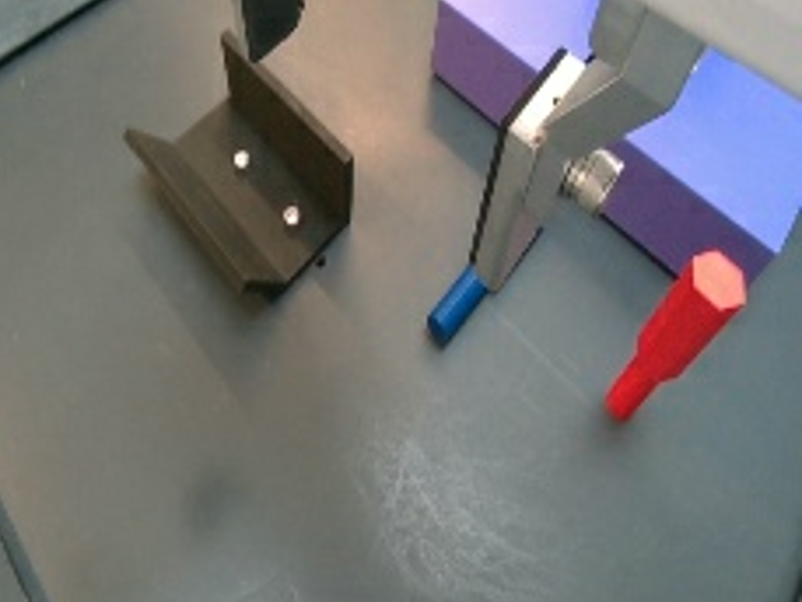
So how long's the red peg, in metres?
Roughly 0.096 m.

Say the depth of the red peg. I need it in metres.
About 0.222 m from the camera.

